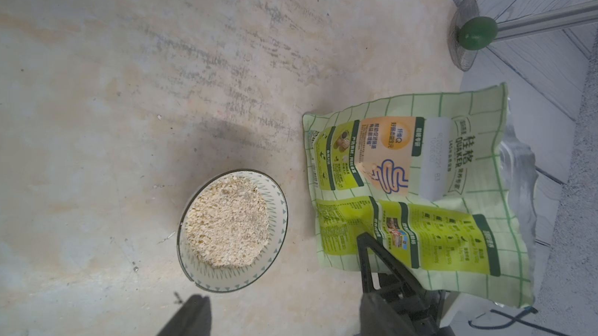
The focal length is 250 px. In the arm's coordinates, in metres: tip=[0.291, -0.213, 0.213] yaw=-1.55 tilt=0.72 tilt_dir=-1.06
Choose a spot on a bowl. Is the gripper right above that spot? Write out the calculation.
Bowl: at (277, 228)
Spot straight below the gripper: (156, 189)
Error right in the image ≈ 0.110 m
Error up in the image ≈ -0.049 m
Image right, in the arm's axes = (cos(yaw), sin(yaw)) = (cos(-1.55), sin(-1.55)) = (0.021, -1.000)
Image up, in the arm's axes = (-sin(yaw), cos(yaw)) = (1.000, 0.021)
Move = error right * image right + error up * image up = 0.110 * (0.021, -1.000) + (-0.049) * (1.000, 0.021) = (-0.047, -0.111) m
Goal = tip + move = (0.291, -0.213) + (-0.047, -0.111) = (0.244, -0.324) m
Length of the move = sqrt((-0.047)^2 + (-0.111)^2) = 0.121 m
Lined up (within 0.02 m)? 0.121 >= 0.02, so no
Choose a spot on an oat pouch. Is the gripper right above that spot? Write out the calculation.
Oat pouch: at (413, 194)
Spot straight below the gripper: (156, 189)
Error right in the image ≈ 0.178 m
Error up in the image ≈ 0.001 m
Image right, in the arm's axes = (cos(yaw), sin(yaw)) = (cos(-1.55), sin(-1.55)) = (0.021, -1.000)
Image up, in the arm's axes = (-sin(yaw), cos(yaw)) = (1.000, 0.021)
Move = error right * image right + error up * image up = 0.178 * (0.021, -1.000) + 0.001 * (1.000, 0.021) = (0.005, -0.178) m
Goal = tip + move = (0.291, -0.213) + (0.005, -0.178) = (0.296, -0.391) m
Length of the move = sqrt(0.005^2 + (-0.178)^2) = 0.178 m
Lined up (within 0.02 m)? 0.178 >= 0.02, so no
